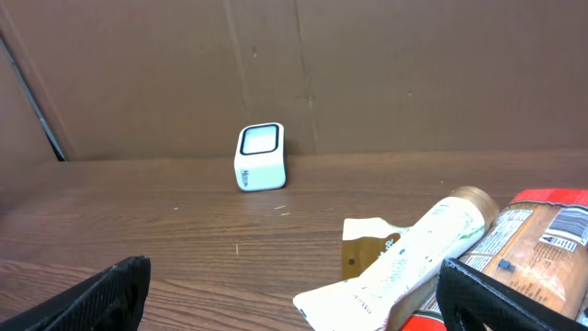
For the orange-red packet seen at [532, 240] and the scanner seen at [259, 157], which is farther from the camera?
the scanner
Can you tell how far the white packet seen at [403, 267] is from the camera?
about 24.0cm
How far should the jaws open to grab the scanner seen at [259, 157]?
about 9.3cm
